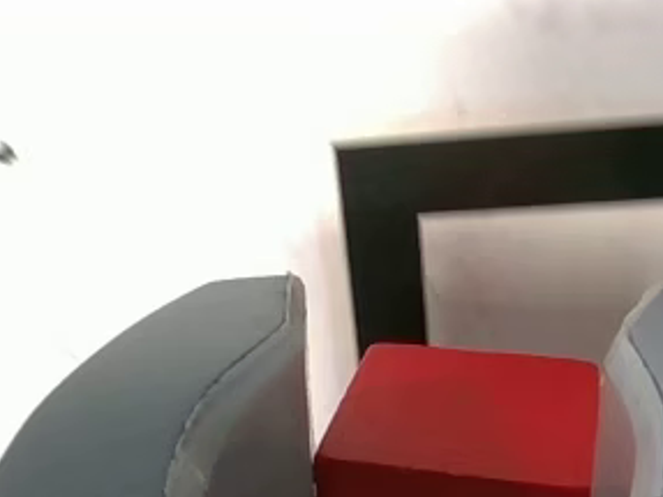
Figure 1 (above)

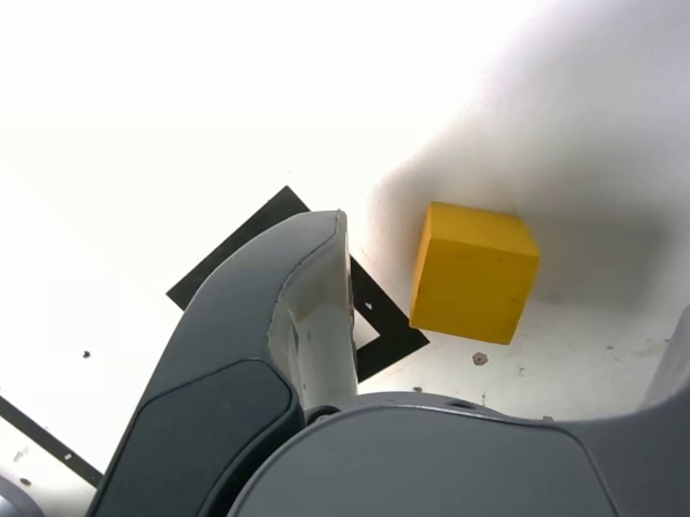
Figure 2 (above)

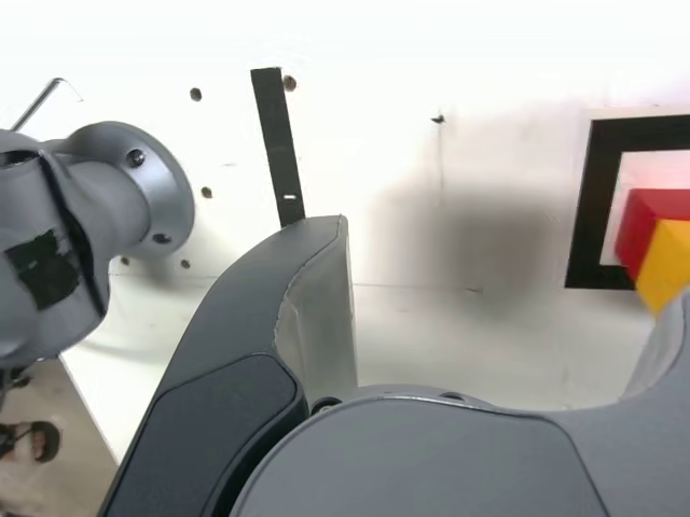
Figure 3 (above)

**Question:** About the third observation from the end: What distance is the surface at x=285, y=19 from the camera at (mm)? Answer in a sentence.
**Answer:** By my estimate, the surface at x=285, y=19 is 198 mm from the camera.

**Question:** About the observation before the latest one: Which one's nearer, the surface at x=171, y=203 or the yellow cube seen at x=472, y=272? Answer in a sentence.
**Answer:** Of the yellow cube seen at x=472, y=272 and the surface at x=171, y=203, the one nearer the lens is the yellow cube seen at x=472, y=272.

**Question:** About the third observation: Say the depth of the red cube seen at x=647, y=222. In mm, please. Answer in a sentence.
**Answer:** From the lens, the red cube seen at x=647, y=222 is about 212 mm away.

